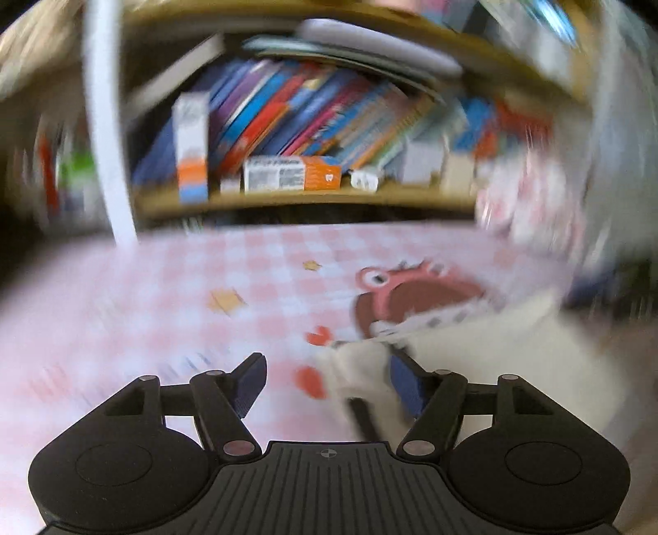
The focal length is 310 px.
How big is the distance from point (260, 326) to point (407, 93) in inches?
17.47

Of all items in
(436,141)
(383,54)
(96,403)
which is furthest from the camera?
(436,141)

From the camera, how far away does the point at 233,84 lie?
364mm

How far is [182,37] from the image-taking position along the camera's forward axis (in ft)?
1.069

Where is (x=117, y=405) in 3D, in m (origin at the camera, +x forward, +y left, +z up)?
(0.068, 0.062, -0.036)

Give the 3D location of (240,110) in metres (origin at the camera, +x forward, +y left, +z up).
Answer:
(0.387, 0.131, 0.253)

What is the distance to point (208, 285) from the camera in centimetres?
30.5

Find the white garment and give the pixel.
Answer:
(514, 362)

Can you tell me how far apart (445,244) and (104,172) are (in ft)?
1.597

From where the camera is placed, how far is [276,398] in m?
0.211

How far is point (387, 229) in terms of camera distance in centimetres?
43.7

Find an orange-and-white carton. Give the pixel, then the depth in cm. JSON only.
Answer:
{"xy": [292, 175], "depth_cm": 41.8}

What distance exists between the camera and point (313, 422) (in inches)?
7.82

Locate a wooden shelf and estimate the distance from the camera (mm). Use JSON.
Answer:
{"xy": [304, 200], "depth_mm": 430}

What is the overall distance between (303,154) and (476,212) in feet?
1.041

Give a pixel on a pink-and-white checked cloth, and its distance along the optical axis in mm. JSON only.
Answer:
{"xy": [185, 280], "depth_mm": 308}

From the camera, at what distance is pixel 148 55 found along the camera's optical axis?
33.8cm

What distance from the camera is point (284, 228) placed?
0.412 m

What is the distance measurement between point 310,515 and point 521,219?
0.533 meters

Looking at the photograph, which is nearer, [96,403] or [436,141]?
[96,403]

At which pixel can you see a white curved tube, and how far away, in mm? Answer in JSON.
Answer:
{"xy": [105, 124], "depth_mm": 268}

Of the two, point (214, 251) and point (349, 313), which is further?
point (214, 251)
